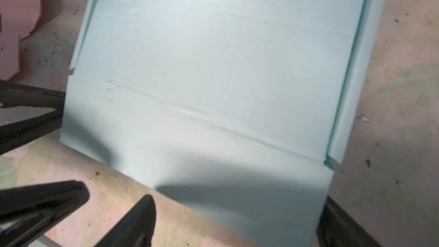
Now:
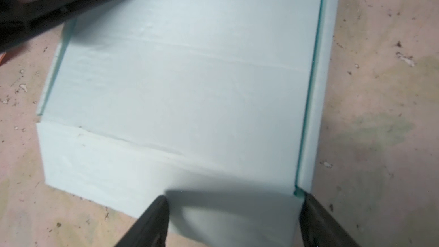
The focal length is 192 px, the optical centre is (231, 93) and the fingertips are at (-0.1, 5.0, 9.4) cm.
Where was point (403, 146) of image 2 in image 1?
out of view
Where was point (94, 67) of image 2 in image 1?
[123, 23]
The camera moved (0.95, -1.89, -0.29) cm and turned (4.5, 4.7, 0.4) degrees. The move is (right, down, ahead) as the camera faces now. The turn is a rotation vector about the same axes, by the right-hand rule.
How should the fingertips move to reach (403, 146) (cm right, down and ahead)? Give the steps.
In image 1: out of view, so can't triangulate
Depth by eye: about 11.3 cm
Right of the camera: about 10.2 cm
Down from the camera: about 2.9 cm
Offset = (right, down, depth) - fingertips = (10.2, 2.9, 11.3) - (-0.1, 5.0, 9.4) = (10.3, -2.1, 1.9) cm
Would the fingertips close on that exact spot? no
